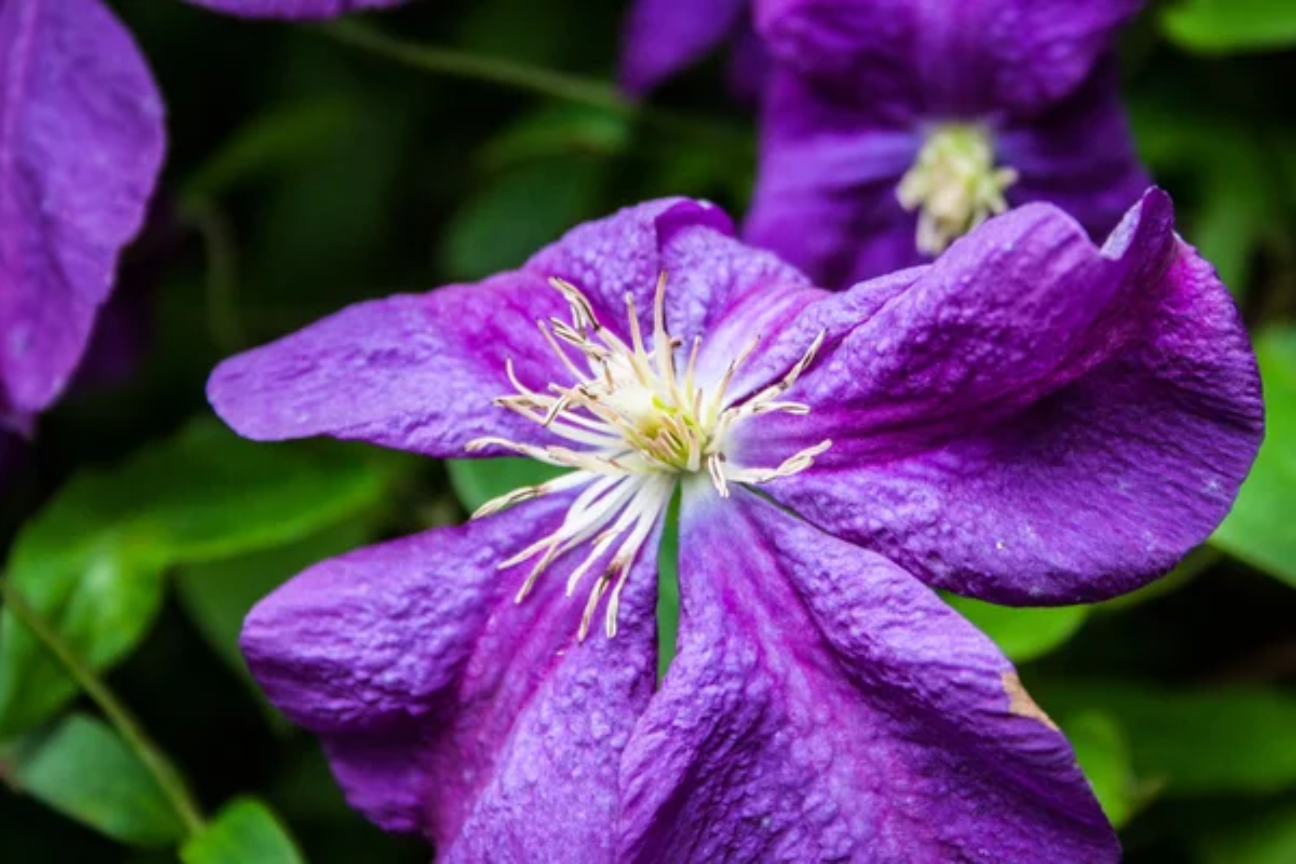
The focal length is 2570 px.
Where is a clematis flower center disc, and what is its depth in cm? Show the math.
Location: (631, 435)
Opposite edges: (519, 599), (752, 340)
Span in pixels = sqrt((752 - 519)^2 + (599 - 340)^2) = 348 px
Actual span ≈ 2.7 cm
Depth = focal length * actual span / span in pixels = 2570 * 2.7 / 348 = 19.9 cm
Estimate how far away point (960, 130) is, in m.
0.240
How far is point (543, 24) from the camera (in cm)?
29.1
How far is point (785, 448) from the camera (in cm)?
19.4
